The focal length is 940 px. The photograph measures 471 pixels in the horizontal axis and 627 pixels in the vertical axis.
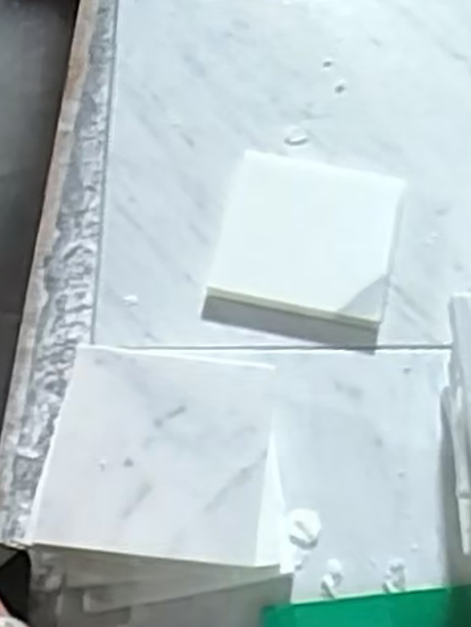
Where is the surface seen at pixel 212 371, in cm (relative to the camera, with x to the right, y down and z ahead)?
(-1.1, 3.0, 49.2)

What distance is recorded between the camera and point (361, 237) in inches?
21.94

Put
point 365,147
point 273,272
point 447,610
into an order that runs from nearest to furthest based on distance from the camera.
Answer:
point 447,610 → point 273,272 → point 365,147

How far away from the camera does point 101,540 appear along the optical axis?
0.443m

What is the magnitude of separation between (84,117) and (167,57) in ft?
0.238

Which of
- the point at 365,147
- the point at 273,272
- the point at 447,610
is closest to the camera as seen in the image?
the point at 447,610

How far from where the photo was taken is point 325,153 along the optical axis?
1.975 ft

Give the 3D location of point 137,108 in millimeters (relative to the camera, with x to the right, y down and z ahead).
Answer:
(-66, -139, 631)

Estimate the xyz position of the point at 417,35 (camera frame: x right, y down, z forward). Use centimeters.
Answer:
(13.0, -19.9, 64.8)

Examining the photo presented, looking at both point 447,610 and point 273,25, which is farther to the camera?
point 273,25

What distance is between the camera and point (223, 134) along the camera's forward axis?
0.608m

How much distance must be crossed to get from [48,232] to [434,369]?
25.6 cm

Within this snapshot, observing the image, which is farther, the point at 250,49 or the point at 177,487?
the point at 250,49

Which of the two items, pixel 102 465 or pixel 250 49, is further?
pixel 250 49

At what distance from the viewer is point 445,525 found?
0.485 meters

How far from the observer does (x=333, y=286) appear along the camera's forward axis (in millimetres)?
543

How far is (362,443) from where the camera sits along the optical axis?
1.690 feet

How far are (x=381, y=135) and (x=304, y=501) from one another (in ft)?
0.837

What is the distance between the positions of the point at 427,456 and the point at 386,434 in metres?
0.025

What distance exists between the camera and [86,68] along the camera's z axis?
665 millimetres

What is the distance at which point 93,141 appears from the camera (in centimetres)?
62.3

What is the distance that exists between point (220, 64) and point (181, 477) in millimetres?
312

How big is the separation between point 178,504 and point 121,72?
327mm
